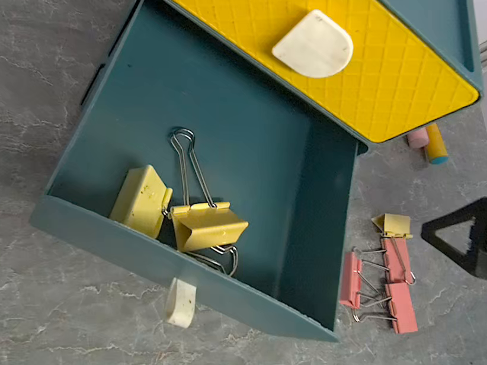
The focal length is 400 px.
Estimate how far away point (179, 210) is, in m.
0.274
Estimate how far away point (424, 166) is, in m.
0.586
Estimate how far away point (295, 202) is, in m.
0.318
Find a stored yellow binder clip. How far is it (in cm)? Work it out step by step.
Position in the image: (207, 226)
Endpoints: (187, 129), (215, 247)
Size in pixels = sqrt((215 - 187)^2 + (247 - 129)^2) = 121 px
Physical size: about 8.2 cm
Distance from the camera = focal length * physical size / size in pixels = 400 * 8.2 / 121 = 27.1 cm
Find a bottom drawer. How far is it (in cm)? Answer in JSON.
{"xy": [278, 154], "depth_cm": 32.6}
